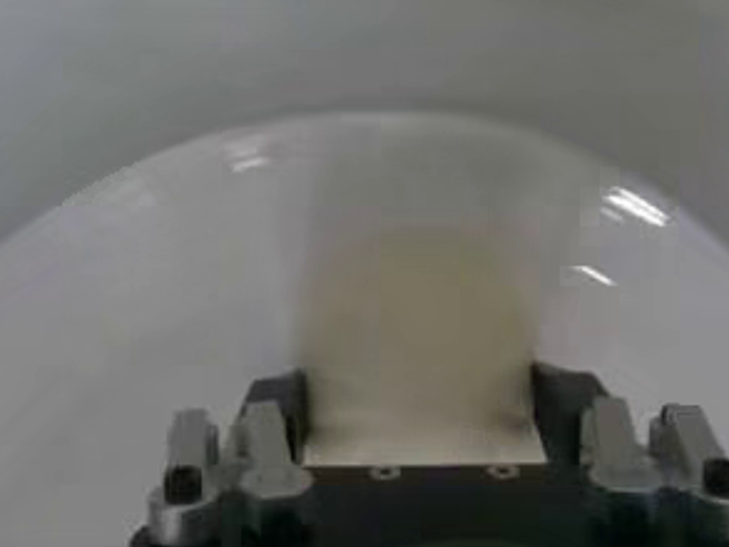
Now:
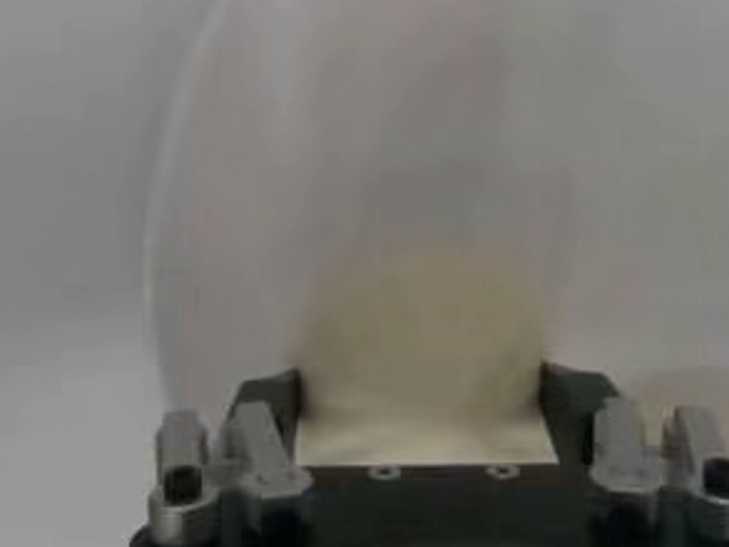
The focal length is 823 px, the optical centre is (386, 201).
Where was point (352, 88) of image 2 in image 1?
[28, 451]
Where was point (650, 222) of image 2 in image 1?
out of view
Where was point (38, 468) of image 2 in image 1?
out of view
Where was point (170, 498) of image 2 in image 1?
on the gripper
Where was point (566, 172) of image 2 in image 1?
hidden
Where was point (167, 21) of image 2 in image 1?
out of view
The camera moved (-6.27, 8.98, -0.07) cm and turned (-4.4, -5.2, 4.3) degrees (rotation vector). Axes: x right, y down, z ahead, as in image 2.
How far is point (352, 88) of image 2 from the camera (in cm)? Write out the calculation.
In image 1: (28, 451)
Lens distortion: small
Corrected for the turn = (28, 451) rotated by (4.4, 5.2, -4.3) degrees = (136, 398)
Disparity in y = 398 - 88 = 310 px
Pixels from centre = 398 - 201 = 197 px
Depth = (focal length * move down - pixels from centre * move ahead) / disparity = (823 * 8.98 - 197 * (-0.07)) / 310 = (7390.54 - (-13.79)) / 310 = 7404.33 / 310 = 23.9 cm
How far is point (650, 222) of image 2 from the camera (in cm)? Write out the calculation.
In image 1: out of view, so can't triangulate
Depth: about 25.3 cm
